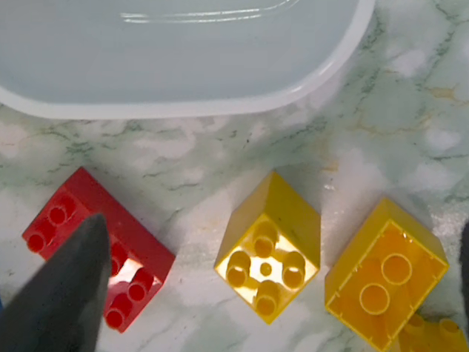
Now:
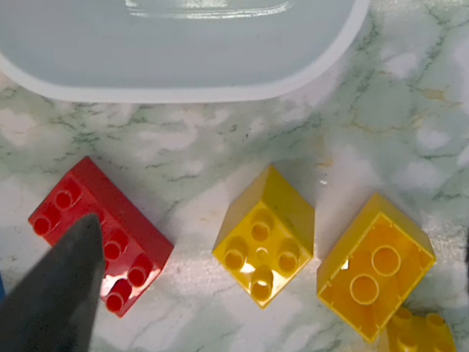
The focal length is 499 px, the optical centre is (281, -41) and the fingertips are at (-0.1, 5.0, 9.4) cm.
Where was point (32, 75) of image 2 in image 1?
[15, 92]
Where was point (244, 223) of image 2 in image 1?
[247, 236]
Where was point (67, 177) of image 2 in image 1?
[61, 190]
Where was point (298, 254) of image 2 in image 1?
[303, 266]
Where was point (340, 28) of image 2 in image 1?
[344, 31]
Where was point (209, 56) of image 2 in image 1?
[204, 63]
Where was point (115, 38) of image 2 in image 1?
[105, 47]
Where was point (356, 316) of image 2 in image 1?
[367, 327]
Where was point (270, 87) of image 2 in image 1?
[270, 97]
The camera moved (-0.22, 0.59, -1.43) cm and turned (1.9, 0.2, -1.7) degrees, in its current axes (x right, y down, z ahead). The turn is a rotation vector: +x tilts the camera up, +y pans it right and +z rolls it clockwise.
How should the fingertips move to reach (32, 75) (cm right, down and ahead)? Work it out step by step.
In image 1: (15, 92)
Lens distortion: small
Corrected for the turn = (15, 92) rotated by (-1.9, -0.2, 1.7) degrees = (6, 102)
Shift in y = 102 − 75 = 27 px
Pixels from centre = 102 − (-41) = 143 px
Depth = (focal length × move down − pixels from centre × move ahead) / shift = (499 × 0.59 − 143 × (-1.43)) / 27 = (294.41 − (-204.49)) / 27 = 498.9 / 27 = 18.5 cm
Right of the camera ≈ -9.4 cm
Down from the camera ≈ 4.0 cm
From the fingertips = (right, down, depth) − fingertips = (-9.4, 4.0, 18.5) − (-0.1, 5.0, 9.4) = (-9.3, -1.0, 9.1) cm
Between the fingers? no
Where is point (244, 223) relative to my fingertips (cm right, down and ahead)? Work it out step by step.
In image 1: (247, 236)
Lens distortion: small
Corrected for the turn = (247, 236) rotated by (-1.9, -0.2, 1.7) degrees = (236, 257)
Shift in y = 257 − 223 = 34 px
Pixels from centre = 257 − (-41) = 298 px
Depth = (focal length × move down − pixels from centre × move ahead) / shift = (499 × 0.59 − 298 × (-1.43)) / 34 = (294.41 − (-426.14)) / 34 = 720.55 / 34 = 21.2 cm
Right of the camera ≈ -1.6 cm
Down from the camera ≈ 10.6 cm
From the fingertips = (right, down, depth) − fingertips = (-1.6, 10.6, 21.2) − (-0.1, 5.0, 9.4) = (-1.5, 5.6, 11.8) cm
Between the fingers? no
